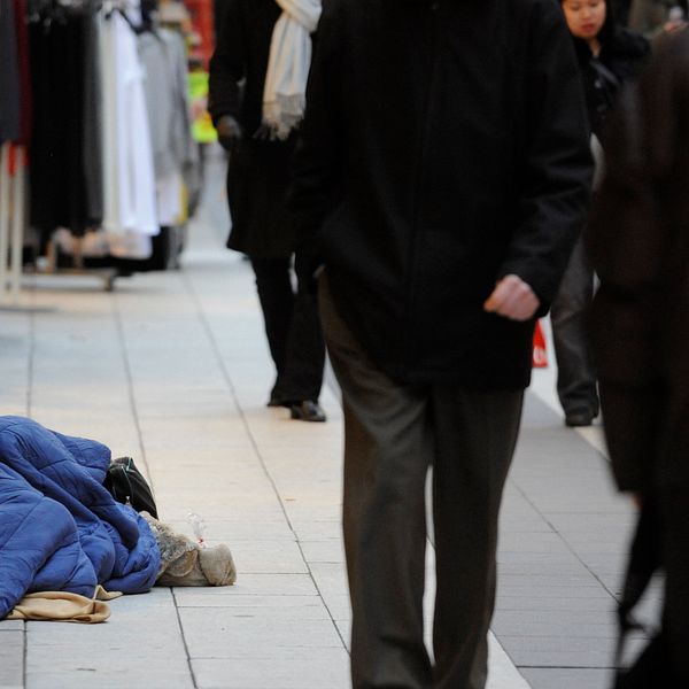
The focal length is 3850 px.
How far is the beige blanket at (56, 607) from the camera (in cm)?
1018.7
